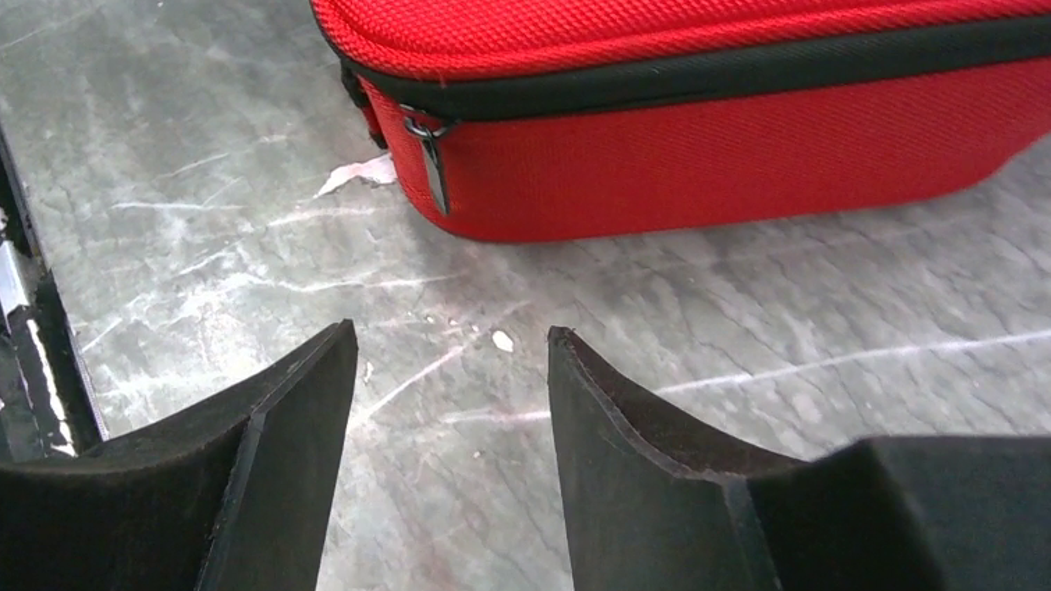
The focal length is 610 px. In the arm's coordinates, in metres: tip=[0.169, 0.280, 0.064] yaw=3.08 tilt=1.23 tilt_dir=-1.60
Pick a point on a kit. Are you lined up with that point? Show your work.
Kit: pixel (631, 82)
Spot straight below the gripper: (471, 379)
Error right in the picture ≈ 0.043 m
Error up in the picture ≈ 0.045 m
Picture right, in the arm's axes = (cos(yaw), sin(yaw)) = (cos(3.08), sin(3.08)) = (-0.998, 0.062)
Picture up, in the arm's axes = (-sin(yaw), cos(yaw)) = (-0.062, -0.998)
Move = error right * picture right + error up * picture up = 0.043 * (-0.998, 0.062) + 0.045 * (-0.062, -0.998) = (-0.046, -0.042) m
Goal = tip + move = (0.169, 0.280) + (-0.046, -0.042) = (0.123, 0.238) m
Length of the move = sqrt((-0.046)^2 + (-0.042)^2) = 0.062 m
Lined up (within 0.02 m)? 0.062 >= 0.02, so no
